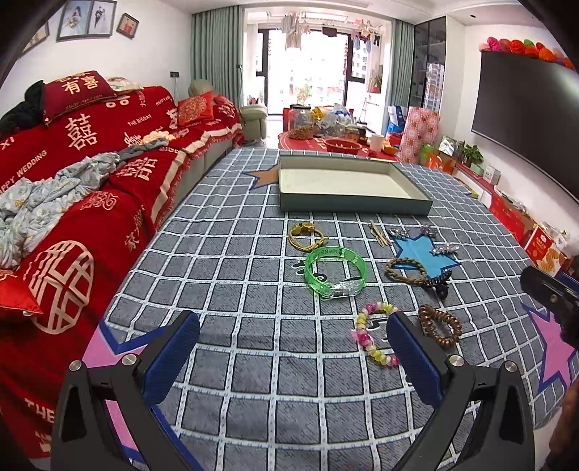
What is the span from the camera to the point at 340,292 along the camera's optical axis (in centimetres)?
23.4

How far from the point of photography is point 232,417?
5.30 inches

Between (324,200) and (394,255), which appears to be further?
(324,200)

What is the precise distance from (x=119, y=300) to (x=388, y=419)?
0.996 feet

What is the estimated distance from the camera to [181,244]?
0.969ft

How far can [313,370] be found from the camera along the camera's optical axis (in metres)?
0.172

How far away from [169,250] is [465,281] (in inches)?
16.86

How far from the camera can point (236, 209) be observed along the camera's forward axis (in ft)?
1.204

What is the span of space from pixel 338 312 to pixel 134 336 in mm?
217

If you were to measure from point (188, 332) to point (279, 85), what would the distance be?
5.048 metres

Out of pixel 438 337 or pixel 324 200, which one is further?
pixel 324 200

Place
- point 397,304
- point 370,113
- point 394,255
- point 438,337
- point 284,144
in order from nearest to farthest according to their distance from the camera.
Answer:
point 438,337, point 397,304, point 394,255, point 284,144, point 370,113

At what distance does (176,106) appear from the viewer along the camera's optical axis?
69.84 inches

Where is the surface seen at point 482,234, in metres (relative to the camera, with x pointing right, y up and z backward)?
(0.408, 0.030, -0.349)

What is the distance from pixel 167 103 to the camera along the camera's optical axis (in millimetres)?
1635

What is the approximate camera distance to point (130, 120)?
1.166 meters

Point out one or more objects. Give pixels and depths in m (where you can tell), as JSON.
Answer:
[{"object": "pastel bead bracelet", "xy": [372, 335]}, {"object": "grey tray", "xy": [356, 207], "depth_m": 0.361}]

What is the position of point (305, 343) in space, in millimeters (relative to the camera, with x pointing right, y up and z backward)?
(13, -87, -192)
